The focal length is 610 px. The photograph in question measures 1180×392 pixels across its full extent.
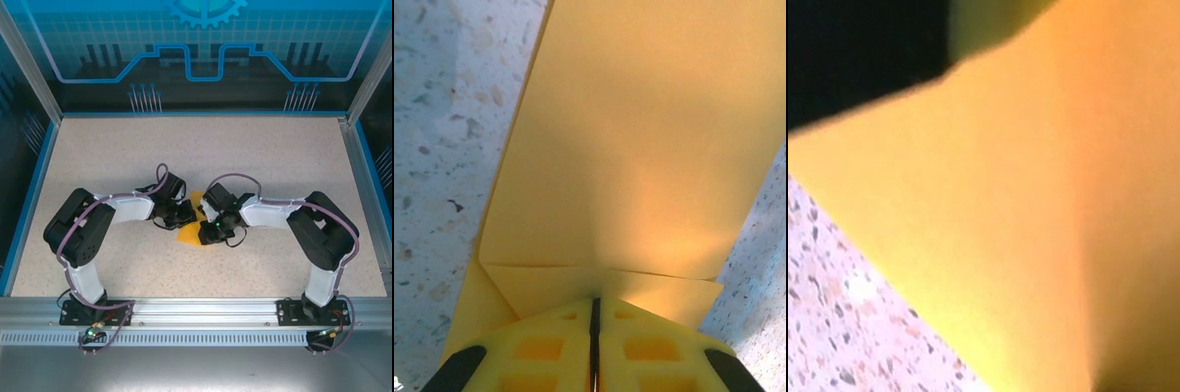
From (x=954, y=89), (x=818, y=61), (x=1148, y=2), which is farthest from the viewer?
(x=954, y=89)

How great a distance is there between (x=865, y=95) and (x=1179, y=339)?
0.058 meters

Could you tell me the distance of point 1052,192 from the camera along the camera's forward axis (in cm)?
8.7

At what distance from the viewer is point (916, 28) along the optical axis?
0.130 feet

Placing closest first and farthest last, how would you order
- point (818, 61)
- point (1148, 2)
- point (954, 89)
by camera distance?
point (818, 61)
point (1148, 2)
point (954, 89)

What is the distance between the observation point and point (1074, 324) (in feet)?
0.297

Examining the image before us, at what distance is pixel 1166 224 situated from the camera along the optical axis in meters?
0.077

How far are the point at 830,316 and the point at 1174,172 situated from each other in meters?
0.082

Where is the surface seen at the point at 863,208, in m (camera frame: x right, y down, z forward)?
(-0.021, 0.002, 0.114)

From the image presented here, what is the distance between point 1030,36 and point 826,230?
61 mm

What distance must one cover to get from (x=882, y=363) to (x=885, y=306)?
13 mm

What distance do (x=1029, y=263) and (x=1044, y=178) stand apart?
0.046 feet

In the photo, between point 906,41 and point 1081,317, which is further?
point 1081,317

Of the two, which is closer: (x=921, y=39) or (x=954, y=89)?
(x=921, y=39)

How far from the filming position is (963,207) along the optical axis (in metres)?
0.098

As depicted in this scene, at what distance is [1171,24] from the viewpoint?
6.9 cm

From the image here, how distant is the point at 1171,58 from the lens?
0.070m

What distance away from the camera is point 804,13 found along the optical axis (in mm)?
37

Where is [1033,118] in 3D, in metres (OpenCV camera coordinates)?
(0.007, -0.011, 0.085)

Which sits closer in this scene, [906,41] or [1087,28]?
[906,41]

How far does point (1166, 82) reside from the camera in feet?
0.235

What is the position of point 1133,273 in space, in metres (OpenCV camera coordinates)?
(0.021, 0.011, 0.082)

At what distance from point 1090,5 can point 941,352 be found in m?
0.066
